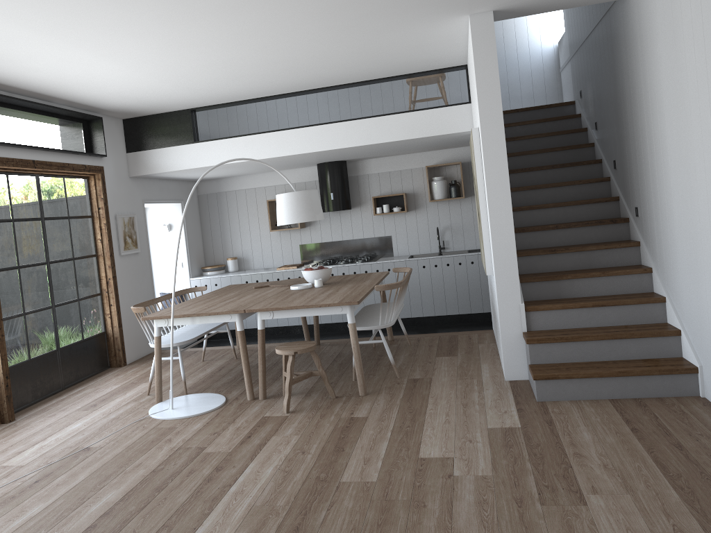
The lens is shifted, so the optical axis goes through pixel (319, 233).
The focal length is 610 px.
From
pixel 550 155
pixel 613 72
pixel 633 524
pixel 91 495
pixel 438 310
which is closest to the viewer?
pixel 633 524

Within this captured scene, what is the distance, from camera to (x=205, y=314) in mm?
5034

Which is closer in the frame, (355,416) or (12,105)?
(355,416)

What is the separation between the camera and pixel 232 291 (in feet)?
21.2

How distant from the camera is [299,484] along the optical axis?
333 centimetres

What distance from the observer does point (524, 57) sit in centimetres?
808

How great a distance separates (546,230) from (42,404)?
4823 mm

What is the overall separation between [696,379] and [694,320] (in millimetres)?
382

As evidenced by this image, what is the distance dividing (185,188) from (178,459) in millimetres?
5472

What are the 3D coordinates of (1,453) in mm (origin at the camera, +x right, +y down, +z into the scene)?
(-2268, 1571, 4380)

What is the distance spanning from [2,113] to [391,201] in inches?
195

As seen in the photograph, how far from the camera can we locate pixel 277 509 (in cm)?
308

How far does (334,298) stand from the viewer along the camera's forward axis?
5065 mm

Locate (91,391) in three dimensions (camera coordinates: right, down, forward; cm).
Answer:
(-219, 152, 591)

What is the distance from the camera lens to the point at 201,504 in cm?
322

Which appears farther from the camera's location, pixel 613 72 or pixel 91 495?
pixel 613 72

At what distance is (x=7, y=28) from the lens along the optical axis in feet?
12.8

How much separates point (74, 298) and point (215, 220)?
3.10 metres

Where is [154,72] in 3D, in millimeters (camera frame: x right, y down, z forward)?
(-1456, -1412, 5376)

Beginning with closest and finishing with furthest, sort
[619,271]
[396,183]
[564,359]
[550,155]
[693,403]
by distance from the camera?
[693,403], [564,359], [619,271], [550,155], [396,183]

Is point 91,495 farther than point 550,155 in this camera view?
No

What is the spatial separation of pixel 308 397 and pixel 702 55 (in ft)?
11.6

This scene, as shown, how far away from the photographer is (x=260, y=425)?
438 cm
